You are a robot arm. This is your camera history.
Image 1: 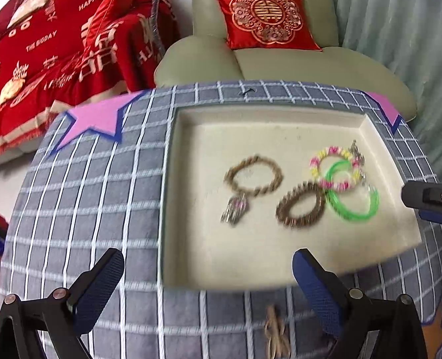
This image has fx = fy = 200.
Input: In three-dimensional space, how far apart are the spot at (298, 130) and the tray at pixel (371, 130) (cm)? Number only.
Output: 12.5
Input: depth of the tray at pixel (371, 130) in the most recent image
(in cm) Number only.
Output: 24.3
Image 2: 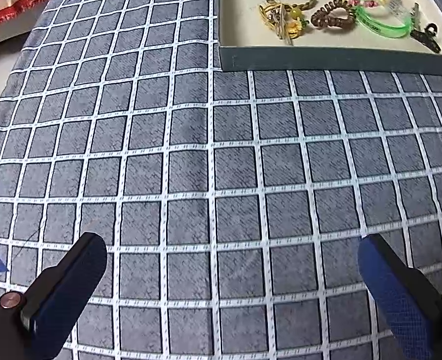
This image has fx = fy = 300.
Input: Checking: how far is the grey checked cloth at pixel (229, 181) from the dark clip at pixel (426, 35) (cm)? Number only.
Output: 29.0
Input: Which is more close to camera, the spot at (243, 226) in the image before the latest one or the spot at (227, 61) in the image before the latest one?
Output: spot at (243, 226) in the image before the latest one
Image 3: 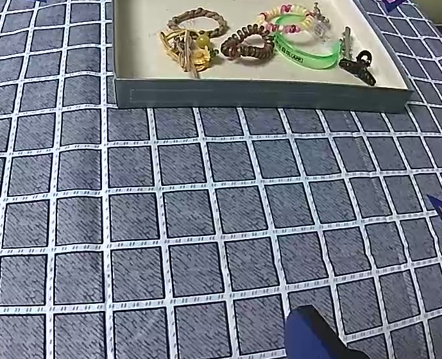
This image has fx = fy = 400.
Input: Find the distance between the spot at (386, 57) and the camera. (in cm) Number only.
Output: 38.5
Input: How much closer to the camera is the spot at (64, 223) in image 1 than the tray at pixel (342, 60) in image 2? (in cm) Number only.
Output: 6.6
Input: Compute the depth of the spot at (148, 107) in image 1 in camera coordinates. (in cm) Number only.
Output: 30.5
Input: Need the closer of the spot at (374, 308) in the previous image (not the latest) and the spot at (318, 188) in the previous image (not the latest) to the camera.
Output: spot at (374, 308) in the previous image (not the latest)
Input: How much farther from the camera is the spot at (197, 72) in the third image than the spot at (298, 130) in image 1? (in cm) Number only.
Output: 8.5
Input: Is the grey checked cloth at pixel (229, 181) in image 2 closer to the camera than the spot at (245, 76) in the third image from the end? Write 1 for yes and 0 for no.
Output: 1
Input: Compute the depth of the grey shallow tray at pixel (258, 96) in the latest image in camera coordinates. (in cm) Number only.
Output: 33.3
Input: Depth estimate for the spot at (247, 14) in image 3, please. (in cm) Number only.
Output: 41.1
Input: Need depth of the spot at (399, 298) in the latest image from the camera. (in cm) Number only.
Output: 26.6
